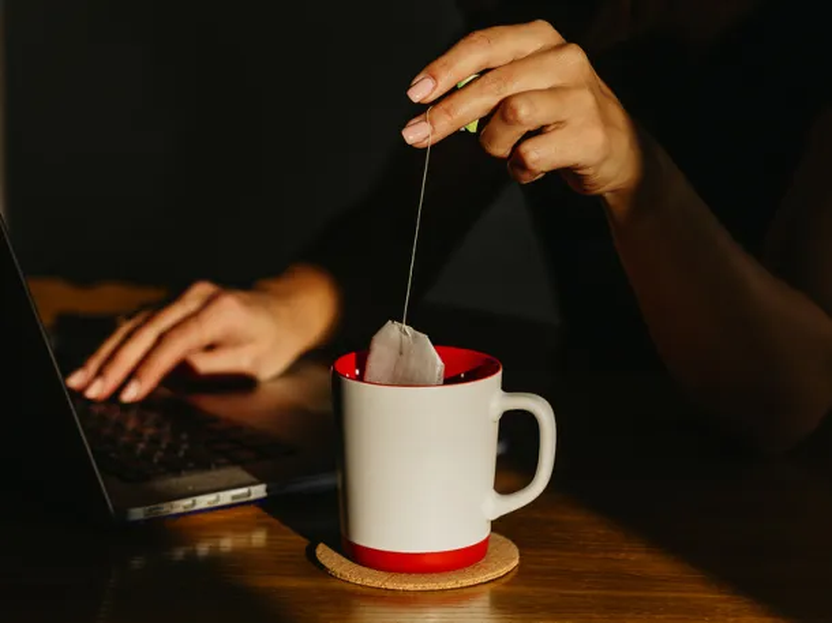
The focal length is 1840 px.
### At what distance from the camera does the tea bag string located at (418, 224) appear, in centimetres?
Roughly 95.8 centimetres

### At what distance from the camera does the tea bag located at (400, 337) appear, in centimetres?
Roughly 93.5 centimetres

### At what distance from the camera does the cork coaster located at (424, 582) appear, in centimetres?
Roughly 90.5 centimetres

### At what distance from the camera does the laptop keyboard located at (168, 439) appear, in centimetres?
Roughly 108.9 centimetres

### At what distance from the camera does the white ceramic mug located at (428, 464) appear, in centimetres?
Roughly 90.4 centimetres

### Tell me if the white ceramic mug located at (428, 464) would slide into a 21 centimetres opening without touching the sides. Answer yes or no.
Yes

